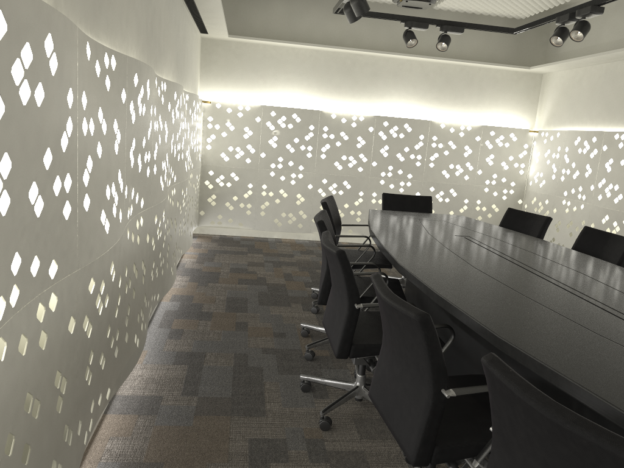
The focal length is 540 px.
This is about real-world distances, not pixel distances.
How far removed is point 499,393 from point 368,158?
477 cm

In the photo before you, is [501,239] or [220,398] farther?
[501,239]

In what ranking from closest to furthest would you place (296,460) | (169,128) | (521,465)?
(521,465) < (296,460) < (169,128)

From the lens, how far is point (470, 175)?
234 inches

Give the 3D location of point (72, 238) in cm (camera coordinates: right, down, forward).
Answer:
(-65, 1, 147)

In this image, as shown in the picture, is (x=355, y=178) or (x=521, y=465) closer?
(x=521, y=465)

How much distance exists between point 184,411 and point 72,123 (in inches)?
53.1

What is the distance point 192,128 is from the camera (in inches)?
177

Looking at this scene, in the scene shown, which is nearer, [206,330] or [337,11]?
[206,330]

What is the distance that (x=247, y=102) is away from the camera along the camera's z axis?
564cm

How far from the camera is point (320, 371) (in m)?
2.75

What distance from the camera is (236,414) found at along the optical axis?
7.46 ft

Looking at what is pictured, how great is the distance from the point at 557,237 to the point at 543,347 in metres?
4.26

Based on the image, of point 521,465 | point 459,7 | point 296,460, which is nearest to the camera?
point 521,465

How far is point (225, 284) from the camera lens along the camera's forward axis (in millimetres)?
4082

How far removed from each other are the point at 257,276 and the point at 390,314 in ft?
9.51

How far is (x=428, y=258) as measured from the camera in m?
2.54

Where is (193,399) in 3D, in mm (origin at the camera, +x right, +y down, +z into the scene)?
(-520, 726, 2370)

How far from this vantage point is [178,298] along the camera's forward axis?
3676 mm

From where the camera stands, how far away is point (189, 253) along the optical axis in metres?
4.96

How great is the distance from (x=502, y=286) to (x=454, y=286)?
0.22 meters

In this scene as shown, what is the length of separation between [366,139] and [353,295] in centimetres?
384

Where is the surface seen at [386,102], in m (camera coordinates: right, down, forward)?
(0.80, -1.41, 5.82)
